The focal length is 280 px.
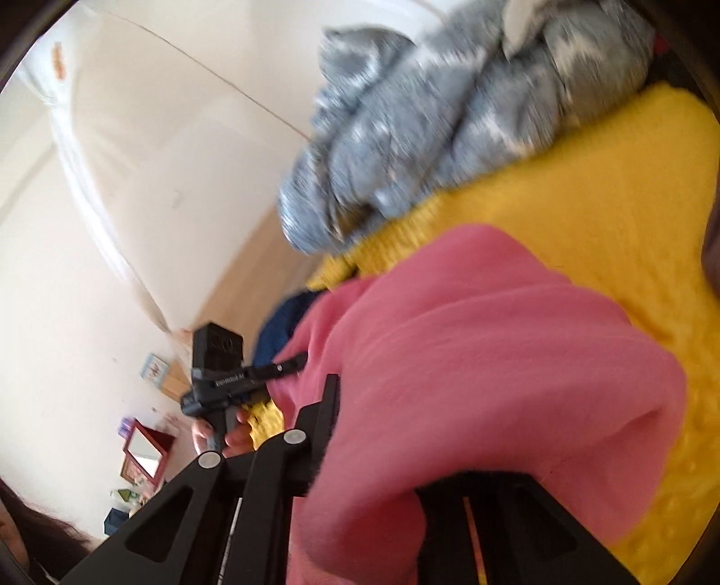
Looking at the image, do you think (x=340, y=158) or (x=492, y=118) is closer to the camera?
(x=492, y=118)

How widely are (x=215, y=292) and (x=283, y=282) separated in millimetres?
346

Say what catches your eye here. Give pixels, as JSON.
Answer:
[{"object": "pink garment", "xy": [472, 360]}, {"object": "yellow blanket", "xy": [608, 203]}]

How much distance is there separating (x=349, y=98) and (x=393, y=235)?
1.130 ft

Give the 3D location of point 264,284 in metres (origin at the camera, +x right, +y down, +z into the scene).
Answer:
(-0.432, -0.119, 1.300)

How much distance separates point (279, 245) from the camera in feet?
4.511

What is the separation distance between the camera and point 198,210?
119.4 cm

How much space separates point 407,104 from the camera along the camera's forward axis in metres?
0.342

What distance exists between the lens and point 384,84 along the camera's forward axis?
0.350 meters

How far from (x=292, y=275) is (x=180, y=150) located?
38.03 inches

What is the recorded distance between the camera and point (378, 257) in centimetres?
60.1

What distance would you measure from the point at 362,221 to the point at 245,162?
1084 millimetres

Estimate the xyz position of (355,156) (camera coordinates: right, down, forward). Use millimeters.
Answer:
(5, -277, 449)

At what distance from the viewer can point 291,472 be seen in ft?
0.214

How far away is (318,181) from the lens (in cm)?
53.3

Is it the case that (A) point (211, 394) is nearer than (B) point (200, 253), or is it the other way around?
(A) point (211, 394)

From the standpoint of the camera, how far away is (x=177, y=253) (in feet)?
3.686

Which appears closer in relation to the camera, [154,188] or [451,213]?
[451,213]
